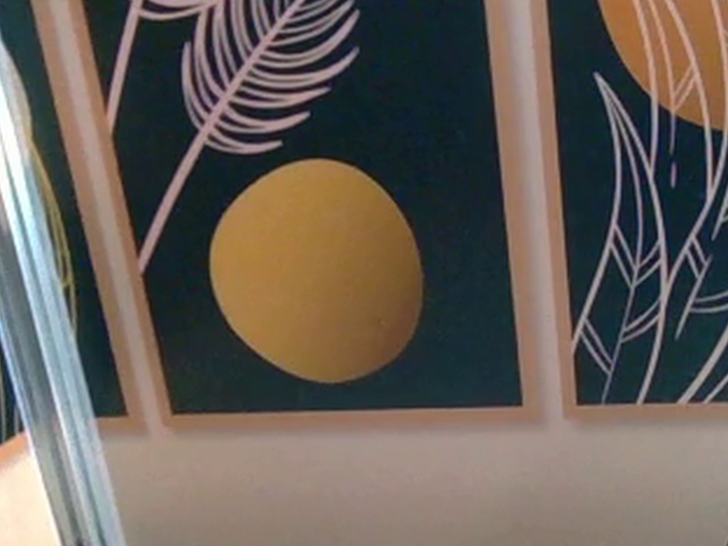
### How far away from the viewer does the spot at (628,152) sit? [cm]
64cm

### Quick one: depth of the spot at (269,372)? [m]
0.77m

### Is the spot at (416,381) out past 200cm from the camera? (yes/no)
No

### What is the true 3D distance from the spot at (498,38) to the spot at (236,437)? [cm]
39cm

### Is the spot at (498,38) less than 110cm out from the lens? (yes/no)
Yes

